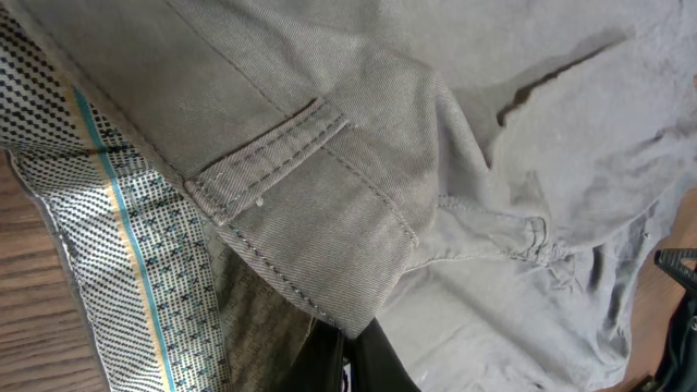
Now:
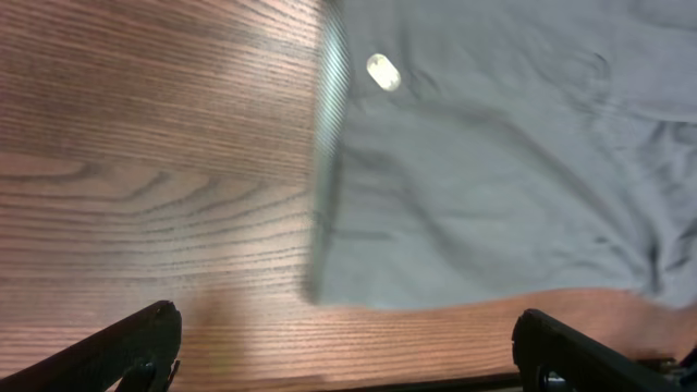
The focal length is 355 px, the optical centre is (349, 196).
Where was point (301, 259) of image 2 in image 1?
out of view
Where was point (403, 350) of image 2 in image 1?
out of view
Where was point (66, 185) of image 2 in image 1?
out of view
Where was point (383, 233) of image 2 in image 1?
out of view
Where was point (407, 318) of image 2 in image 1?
out of view
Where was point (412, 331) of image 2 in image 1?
out of view
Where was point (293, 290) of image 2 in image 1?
out of view
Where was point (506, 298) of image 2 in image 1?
out of view
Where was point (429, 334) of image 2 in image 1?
out of view
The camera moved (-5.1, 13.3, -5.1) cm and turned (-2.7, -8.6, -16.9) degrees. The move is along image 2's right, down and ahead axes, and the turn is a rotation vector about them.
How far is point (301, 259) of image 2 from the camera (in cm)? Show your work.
Match in image 1: out of view, so can't triangulate
Depth ≈ 27.3 cm
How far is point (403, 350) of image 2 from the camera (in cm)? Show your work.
Match in image 1: out of view, so can't triangulate
Depth ≈ 34.9 cm
